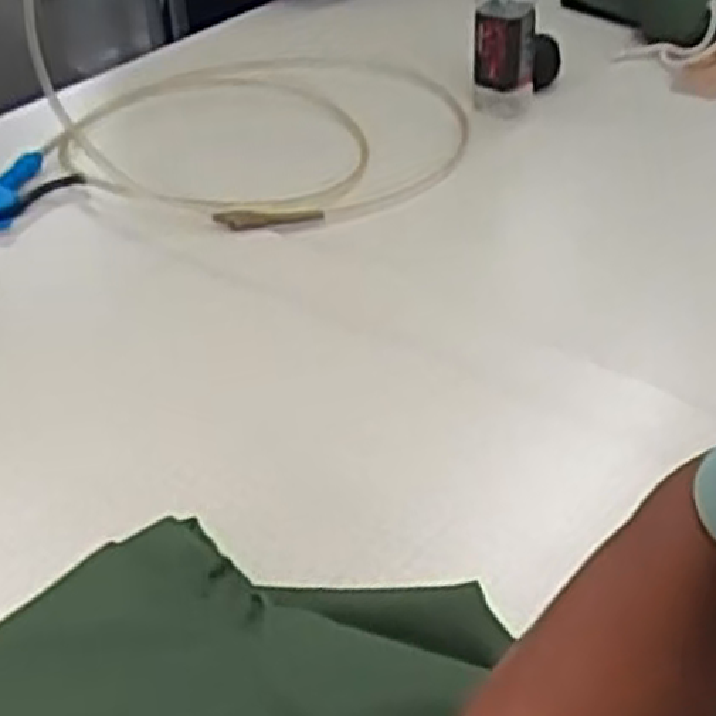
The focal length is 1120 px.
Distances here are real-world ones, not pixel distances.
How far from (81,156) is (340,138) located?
0.298 meters

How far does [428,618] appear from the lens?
60.6cm

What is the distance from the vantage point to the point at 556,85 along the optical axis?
1.402m

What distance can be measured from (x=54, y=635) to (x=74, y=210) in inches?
27.05

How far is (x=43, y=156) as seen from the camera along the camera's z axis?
124.4 centimetres

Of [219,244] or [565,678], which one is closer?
[565,678]

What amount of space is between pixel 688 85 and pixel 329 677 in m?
1.080

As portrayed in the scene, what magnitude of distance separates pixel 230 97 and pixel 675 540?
1.107m

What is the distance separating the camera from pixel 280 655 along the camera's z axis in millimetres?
564

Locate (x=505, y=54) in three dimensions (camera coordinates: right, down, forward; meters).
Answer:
(0.169, -0.347, 1.282)

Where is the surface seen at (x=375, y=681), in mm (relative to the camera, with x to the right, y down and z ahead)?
(8, 161, 554)

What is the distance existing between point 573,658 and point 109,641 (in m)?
0.270

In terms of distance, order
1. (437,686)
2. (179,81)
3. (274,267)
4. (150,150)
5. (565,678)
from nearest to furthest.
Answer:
(565,678), (437,686), (274,267), (150,150), (179,81)

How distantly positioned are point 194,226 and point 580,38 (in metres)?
0.631

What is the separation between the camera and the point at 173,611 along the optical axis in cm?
57.7

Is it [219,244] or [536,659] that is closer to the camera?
[536,659]

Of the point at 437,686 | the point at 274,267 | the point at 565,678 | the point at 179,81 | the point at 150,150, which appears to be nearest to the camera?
the point at 565,678

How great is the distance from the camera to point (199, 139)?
1288mm

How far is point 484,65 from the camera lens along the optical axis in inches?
53.10

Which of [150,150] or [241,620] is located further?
[150,150]

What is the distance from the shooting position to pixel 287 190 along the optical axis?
1.250 meters

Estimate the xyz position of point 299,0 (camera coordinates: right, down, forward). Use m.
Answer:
(-0.088, -0.542, 1.719)

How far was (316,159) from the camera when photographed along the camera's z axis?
4.231 ft
